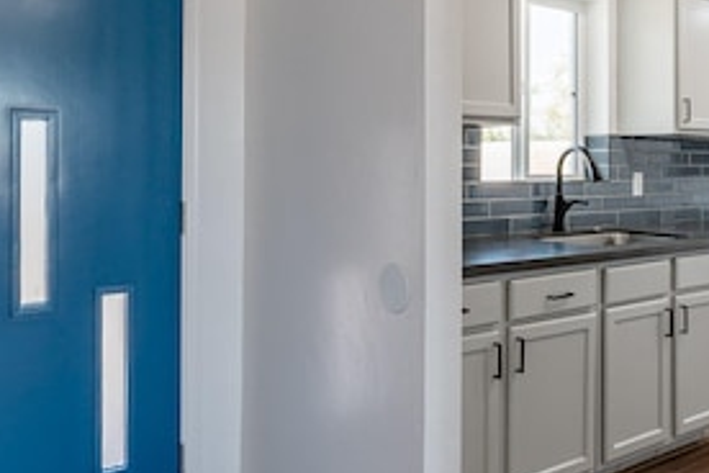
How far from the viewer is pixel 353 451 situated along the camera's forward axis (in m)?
2.08

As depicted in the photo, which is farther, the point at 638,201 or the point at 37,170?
the point at 638,201

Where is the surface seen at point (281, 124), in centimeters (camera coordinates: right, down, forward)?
(-24, -38, 233)

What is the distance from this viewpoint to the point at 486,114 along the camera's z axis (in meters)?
2.73

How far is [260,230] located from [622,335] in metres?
1.46

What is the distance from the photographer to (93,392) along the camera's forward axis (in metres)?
2.30

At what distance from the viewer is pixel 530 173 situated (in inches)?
134

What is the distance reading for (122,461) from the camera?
2377mm

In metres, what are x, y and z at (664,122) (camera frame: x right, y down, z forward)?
(1.51, -0.57, 3.46)

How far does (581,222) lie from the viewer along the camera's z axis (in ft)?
11.7

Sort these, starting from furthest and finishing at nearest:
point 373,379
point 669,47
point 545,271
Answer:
point 669,47, point 545,271, point 373,379

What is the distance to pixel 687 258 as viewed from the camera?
302 centimetres

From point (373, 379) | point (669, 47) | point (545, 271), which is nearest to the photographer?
point (373, 379)

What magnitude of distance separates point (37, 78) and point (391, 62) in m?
1.08

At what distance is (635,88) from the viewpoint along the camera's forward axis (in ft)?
11.7

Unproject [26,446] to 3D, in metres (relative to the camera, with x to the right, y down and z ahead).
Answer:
(-0.98, 0.62, 2.19)

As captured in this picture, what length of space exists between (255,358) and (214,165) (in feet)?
2.25

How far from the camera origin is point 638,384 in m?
2.90

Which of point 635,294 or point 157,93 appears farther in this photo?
point 635,294

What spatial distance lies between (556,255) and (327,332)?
89 cm

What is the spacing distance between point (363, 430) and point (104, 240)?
100cm

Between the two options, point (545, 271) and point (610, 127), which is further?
point (610, 127)

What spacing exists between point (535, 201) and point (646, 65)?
91 centimetres
